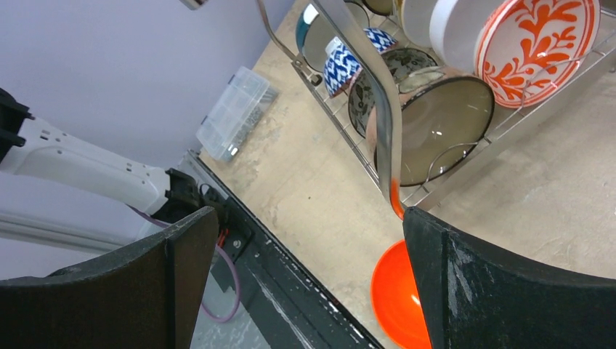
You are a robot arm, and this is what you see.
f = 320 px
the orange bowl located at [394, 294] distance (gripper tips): 9.3 in
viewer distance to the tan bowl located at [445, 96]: 11.9 in
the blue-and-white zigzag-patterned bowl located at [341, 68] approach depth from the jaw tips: 10.7 in
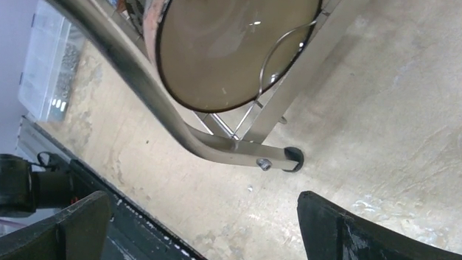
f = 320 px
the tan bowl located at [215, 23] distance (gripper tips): 5.8 in
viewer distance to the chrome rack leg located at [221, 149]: 7.8 in
